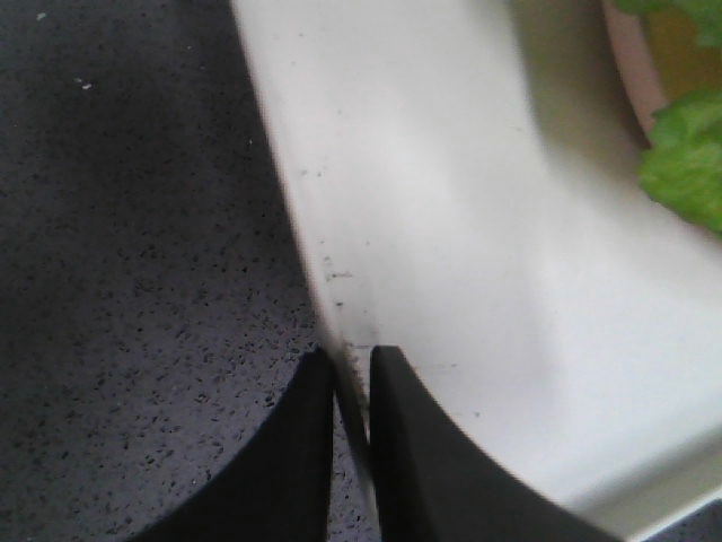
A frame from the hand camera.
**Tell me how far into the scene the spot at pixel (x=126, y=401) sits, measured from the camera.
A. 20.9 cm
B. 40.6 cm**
A

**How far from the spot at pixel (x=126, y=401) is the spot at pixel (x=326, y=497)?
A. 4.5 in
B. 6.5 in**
B

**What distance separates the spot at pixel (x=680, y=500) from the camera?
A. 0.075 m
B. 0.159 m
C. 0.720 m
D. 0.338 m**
B

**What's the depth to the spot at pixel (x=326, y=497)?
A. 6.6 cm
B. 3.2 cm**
A

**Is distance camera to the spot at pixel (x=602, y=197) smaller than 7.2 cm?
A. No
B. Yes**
A

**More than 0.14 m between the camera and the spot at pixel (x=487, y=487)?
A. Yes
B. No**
B

